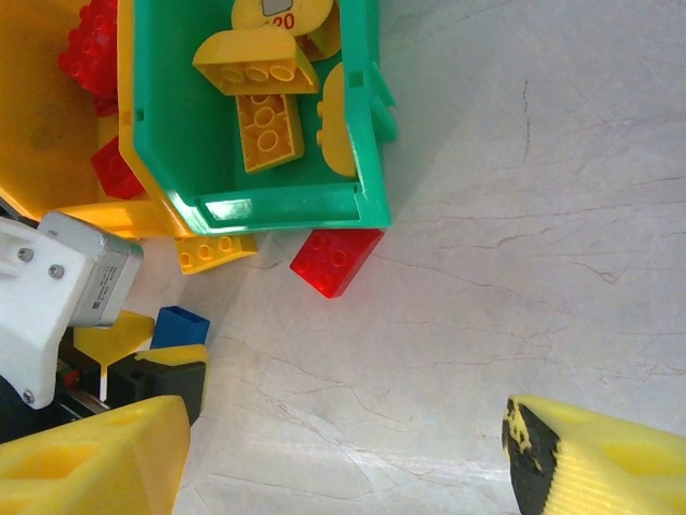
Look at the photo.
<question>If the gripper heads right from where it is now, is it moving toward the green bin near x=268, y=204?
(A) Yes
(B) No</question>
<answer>B</answer>
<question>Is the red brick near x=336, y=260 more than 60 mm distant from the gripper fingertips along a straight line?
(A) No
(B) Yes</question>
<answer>B</answer>
